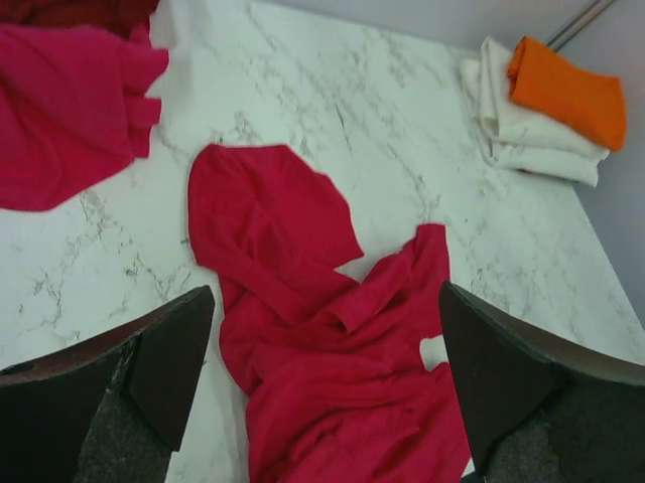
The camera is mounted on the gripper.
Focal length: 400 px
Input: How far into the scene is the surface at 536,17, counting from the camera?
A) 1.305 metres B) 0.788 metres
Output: B
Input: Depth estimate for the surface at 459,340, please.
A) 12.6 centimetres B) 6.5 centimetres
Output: A
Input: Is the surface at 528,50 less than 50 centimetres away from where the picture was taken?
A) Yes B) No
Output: B
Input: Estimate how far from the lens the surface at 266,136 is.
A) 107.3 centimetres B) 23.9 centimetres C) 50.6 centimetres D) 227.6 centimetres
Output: C
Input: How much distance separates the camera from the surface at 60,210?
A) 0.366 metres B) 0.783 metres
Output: A
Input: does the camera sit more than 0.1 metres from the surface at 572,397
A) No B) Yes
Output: A
